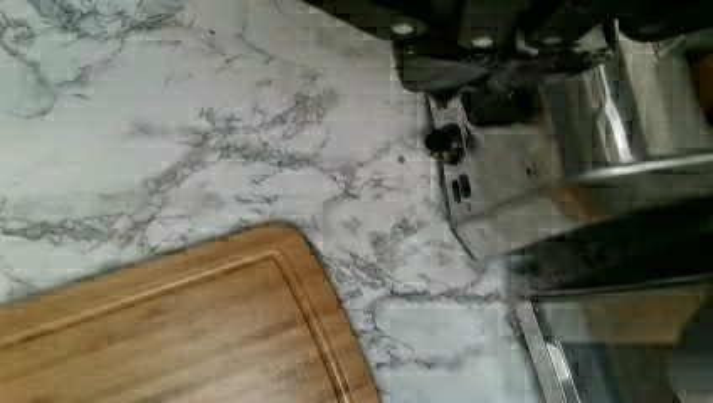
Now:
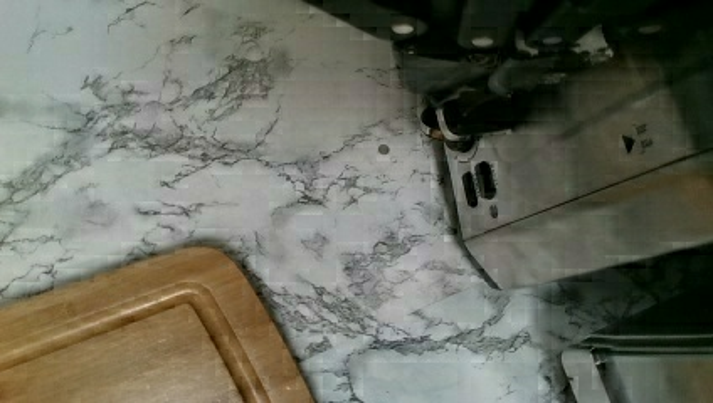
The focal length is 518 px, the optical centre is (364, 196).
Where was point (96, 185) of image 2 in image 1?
[211, 182]
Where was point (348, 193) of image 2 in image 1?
[376, 191]
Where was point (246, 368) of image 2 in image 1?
[308, 303]
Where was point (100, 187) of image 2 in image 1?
[213, 183]
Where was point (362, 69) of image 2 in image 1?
[387, 101]
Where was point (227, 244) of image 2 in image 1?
[294, 223]
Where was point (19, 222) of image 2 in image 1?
[163, 205]
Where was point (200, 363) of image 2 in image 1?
[280, 298]
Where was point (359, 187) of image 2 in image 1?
[383, 186]
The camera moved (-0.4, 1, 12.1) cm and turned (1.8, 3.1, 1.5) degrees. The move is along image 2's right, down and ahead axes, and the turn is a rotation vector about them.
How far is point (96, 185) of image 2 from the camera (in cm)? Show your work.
Same point in image 1: (211, 182)
Lens distortion: small
With the camera's turn undone = (211, 182) rotated by (-1.8, -3.1, -1.5) degrees = (180, 203)
Shift in x = 180 − 96 = 84 px
Pixels from centre = 180 − 364 = -184 px
Depth = (focal length × move right − pixels from centre × move ahead) ÷ shift = (518 × (-0.4) − (-184) × 12.1) ÷ 84 = (-207.2 − (-2226.4)) ÷ 84 = 2019.2 ÷ 84 = 24.0 cm
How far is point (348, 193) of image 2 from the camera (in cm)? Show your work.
Same point in image 1: (376, 191)
Lens distortion: small
With the camera's turn undone = (376, 191) rotated by (-1.8, -3.1, -1.5) degrees = (348, 207)
Shift in y = 207 − 193 = 14 px
Pixels from centre = 207 − 196 = 11 px
Depth = (focal length × move down − pixels from centre × move ahead) ÷ shift = (518 × 1 − 11 × 12.1) ÷ 14 = (518 − 133.1) ÷ 14 = 384.9 ÷ 14 = 27.5 cm
